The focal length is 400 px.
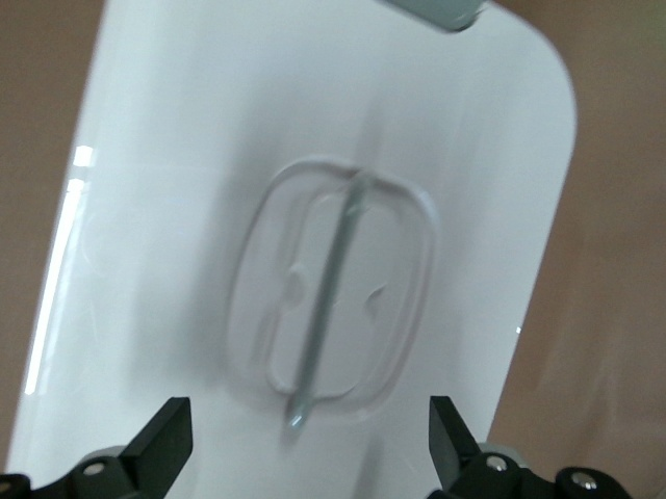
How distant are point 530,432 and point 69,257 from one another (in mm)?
486

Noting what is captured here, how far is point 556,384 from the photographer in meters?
0.457

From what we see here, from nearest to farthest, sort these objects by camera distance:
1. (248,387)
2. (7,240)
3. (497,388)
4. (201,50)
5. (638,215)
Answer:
1. (201,50)
2. (248,387)
3. (497,388)
4. (7,240)
5. (638,215)

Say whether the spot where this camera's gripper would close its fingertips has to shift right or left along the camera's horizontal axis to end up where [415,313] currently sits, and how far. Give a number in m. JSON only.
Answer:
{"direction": "right", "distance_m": 0.053}

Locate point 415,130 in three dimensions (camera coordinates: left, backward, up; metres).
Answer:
(-0.040, -0.202, 0.062)

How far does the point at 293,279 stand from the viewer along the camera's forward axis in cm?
19.5

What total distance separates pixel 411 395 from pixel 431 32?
0.622 feet

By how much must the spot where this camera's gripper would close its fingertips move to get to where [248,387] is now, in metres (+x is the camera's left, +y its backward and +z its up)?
(0.032, -0.030, -0.002)

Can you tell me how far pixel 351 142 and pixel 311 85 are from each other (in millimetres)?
32

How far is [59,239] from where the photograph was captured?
16.4cm

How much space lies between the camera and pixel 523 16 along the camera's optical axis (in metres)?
0.372

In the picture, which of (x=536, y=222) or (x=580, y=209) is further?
(x=580, y=209)

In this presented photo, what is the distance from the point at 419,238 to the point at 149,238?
13.0cm

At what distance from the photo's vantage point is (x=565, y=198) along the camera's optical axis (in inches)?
16.49

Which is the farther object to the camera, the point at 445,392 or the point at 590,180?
the point at 590,180

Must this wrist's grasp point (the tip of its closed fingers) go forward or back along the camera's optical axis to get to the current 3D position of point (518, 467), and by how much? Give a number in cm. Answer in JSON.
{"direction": "back", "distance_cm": 6.1}

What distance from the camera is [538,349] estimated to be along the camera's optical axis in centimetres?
44.0

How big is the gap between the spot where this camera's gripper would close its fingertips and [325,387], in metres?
0.043

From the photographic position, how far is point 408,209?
0.208 metres

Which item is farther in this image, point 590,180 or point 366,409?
point 590,180

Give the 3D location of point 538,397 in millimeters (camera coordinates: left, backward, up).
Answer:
(-228, -452, -162)

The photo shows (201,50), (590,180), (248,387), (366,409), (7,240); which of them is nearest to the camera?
(201,50)

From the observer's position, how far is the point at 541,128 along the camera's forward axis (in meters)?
0.222

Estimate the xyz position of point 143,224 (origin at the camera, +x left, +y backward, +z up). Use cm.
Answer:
(8.2, -17.0, 1.3)

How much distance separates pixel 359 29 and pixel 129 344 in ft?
0.579

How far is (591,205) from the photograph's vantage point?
1.416 ft

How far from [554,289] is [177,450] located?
416 mm
